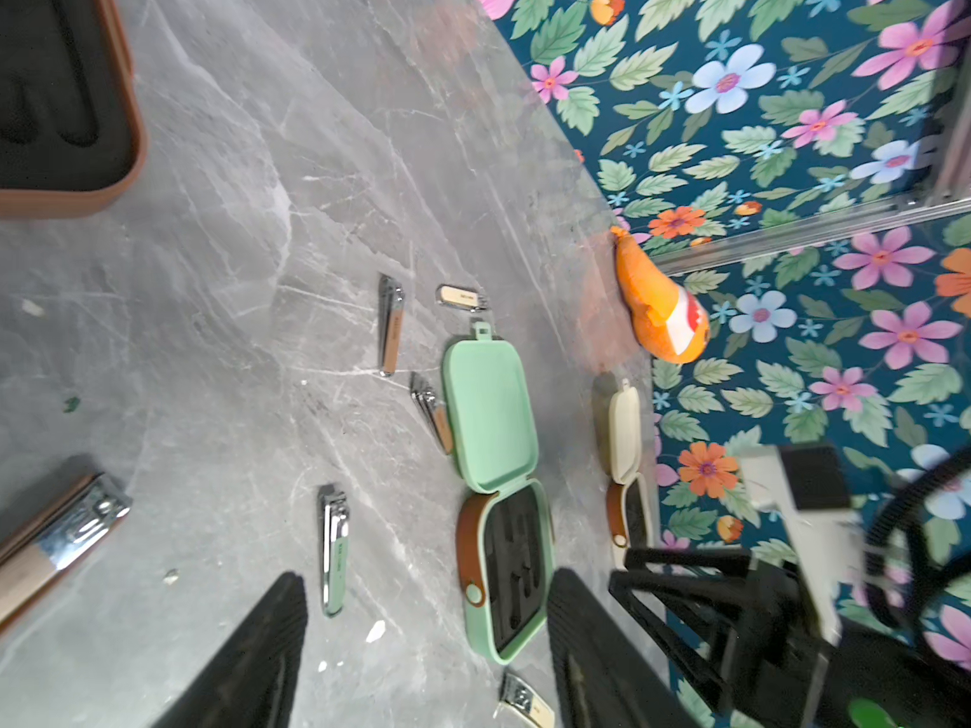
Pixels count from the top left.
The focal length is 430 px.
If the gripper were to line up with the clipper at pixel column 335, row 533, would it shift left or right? From what I can see, left.
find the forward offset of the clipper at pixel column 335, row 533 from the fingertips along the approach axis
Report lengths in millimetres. 94 mm more.
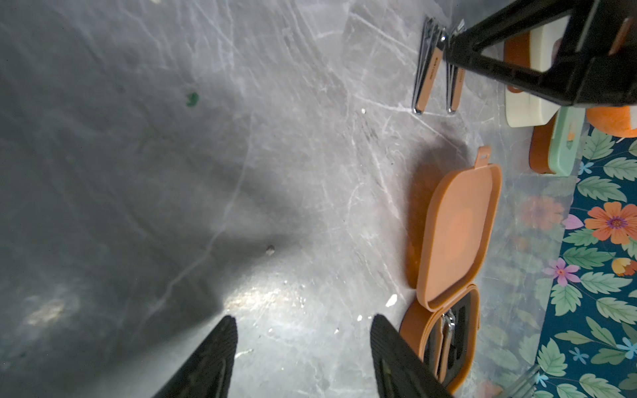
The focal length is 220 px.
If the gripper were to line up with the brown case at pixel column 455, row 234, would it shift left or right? From what I can see, right.
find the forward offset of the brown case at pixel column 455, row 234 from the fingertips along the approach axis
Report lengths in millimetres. 88 mm more.
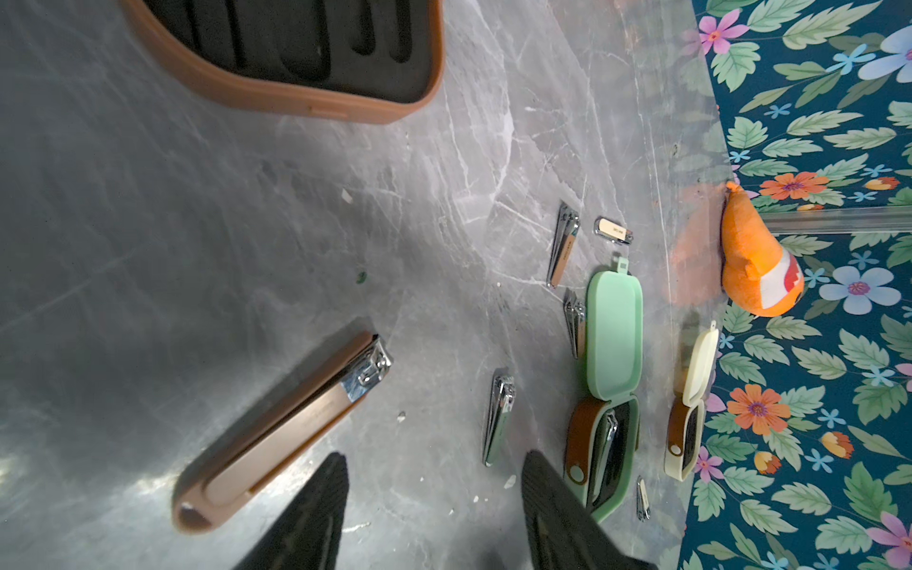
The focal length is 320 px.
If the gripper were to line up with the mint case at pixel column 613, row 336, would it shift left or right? From what I can see, right.
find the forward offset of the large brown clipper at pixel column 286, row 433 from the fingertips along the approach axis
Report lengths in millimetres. 21 mm more.
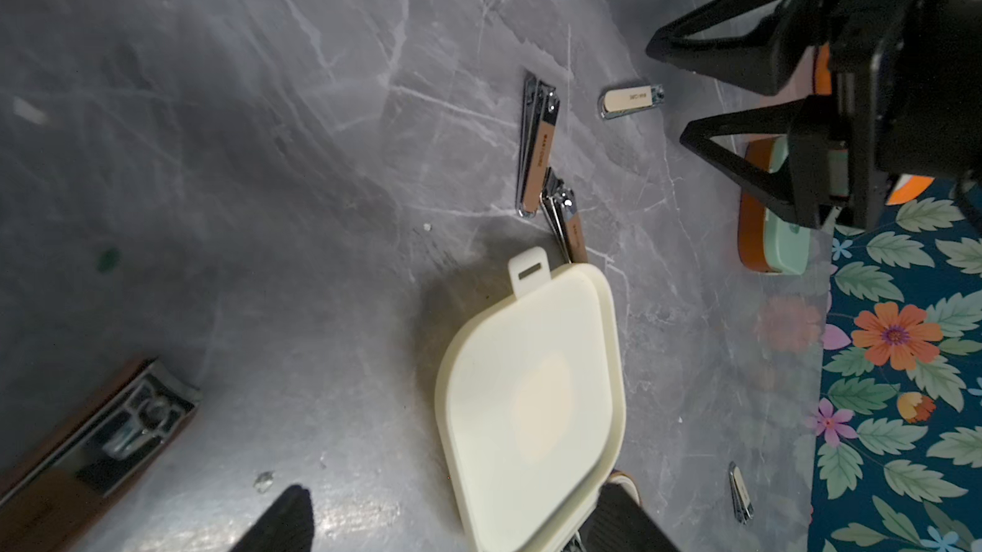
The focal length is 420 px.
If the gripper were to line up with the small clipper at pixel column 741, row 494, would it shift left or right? From what I can see, right.
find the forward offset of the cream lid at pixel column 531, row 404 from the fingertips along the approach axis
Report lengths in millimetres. 81 mm more.
